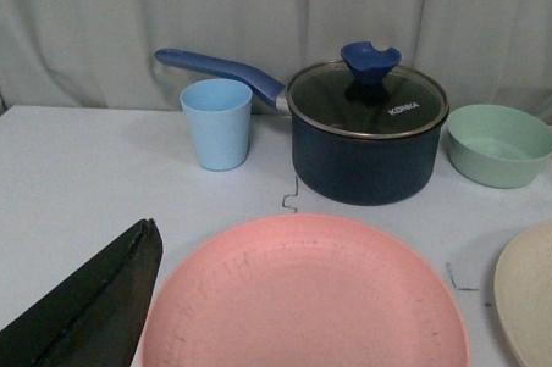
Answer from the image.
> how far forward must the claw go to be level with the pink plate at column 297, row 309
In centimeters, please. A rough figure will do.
19 cm more.
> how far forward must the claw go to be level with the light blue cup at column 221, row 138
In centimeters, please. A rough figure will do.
36 cm more.
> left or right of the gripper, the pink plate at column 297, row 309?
That's left.
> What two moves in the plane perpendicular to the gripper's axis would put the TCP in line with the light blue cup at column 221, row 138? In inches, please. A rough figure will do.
It's 4 in to the left and 8 in down.
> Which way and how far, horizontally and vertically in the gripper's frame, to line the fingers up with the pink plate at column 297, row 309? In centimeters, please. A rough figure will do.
The alignment correction needed for the pink plate at column 297, row 309 in gripper coordinates is 1 cm to the left and 26 cm down.
